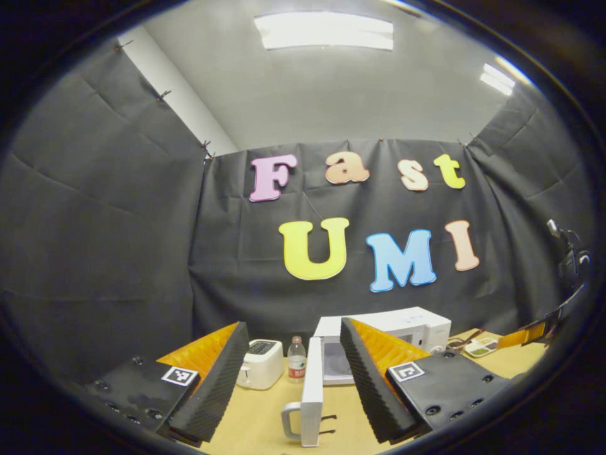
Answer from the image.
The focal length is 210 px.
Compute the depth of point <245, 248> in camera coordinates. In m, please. About 1.02 meters from the camera.
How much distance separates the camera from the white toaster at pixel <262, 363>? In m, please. Depth: 0.50 meters.
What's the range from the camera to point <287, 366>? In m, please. I'd say 0.70 meters.
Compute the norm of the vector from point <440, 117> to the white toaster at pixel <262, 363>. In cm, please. My estimate is 314 centimeters.
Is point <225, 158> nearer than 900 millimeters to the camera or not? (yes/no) No
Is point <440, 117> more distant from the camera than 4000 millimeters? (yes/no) No
